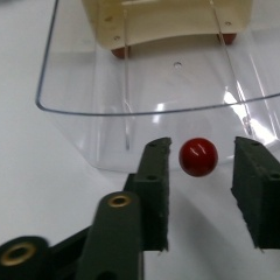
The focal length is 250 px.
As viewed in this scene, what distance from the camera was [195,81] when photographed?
0.627 ft

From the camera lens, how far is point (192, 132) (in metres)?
0.09

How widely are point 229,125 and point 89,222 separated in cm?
8.6

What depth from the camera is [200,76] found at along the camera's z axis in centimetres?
19.4

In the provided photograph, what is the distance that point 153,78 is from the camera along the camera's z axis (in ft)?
0.66

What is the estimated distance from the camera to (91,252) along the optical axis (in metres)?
0.05

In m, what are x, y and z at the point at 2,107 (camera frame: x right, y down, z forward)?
(-0.101, -0.024, 0.209)

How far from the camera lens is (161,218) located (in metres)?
0.07

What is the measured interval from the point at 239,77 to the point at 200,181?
0.319 ft

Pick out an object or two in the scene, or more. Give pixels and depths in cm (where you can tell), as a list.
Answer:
- red knob (197,157): 8.5 cm
- clear drawer (109,87)

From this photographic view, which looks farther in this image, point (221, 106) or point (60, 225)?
point (60, 225)

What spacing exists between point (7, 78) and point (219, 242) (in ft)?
0.71

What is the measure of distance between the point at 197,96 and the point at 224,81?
27 mm

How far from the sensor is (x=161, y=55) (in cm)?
22.0

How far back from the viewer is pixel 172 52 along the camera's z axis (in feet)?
0.72

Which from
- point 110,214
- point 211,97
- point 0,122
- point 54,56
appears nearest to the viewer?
point 110,214

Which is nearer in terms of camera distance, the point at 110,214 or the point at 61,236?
the point at 110,214

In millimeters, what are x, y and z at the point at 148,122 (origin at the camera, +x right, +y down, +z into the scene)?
(4, -7, 97)
